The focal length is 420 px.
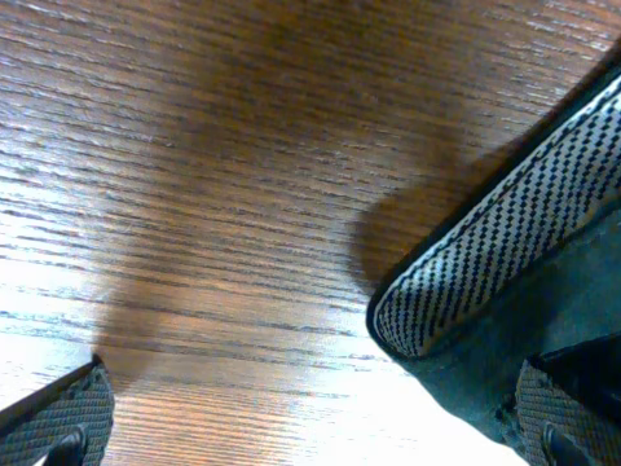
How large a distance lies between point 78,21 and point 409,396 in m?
0.104

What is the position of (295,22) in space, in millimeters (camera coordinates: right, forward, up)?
(-2, 64, 32)

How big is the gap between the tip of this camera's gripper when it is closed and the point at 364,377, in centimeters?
1.4

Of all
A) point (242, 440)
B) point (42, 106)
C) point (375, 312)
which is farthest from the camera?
point (242, 440)

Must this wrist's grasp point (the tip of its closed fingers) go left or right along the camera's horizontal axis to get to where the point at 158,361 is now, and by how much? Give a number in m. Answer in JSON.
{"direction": "left", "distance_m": 0.036}

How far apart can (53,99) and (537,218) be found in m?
0.089

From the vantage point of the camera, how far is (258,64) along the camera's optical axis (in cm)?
6.7

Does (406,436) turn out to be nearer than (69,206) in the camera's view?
No

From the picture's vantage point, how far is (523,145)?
74 millimetres

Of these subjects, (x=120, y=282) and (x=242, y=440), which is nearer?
(x=120, y=282)

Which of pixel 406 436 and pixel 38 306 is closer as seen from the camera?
pixel 38 306

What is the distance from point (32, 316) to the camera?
91mm

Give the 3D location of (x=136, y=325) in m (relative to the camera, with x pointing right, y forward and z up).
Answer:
(-0.038, 0.093, -0.020)

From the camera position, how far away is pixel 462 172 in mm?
77

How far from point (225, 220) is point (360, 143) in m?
0.029

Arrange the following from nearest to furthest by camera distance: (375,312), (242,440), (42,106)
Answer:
(42,106)
(375,312)
(242,440)

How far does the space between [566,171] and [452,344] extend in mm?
44

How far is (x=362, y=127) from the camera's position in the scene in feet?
0.237

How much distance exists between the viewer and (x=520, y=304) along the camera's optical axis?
89mm

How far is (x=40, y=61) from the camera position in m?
0.066

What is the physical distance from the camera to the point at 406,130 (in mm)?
73

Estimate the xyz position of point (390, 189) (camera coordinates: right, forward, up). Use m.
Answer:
(0.015, 0.078, 0.008)

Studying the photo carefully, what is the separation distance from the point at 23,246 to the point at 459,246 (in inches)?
3.37

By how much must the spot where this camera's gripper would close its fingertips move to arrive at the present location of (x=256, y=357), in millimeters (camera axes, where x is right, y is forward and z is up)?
(-13, 3, 5)

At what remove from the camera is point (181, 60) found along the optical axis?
67 mm

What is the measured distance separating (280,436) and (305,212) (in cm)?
6.8

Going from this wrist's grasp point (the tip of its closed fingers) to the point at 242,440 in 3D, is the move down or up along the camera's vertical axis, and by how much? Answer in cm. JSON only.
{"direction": "down", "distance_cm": 2.2}
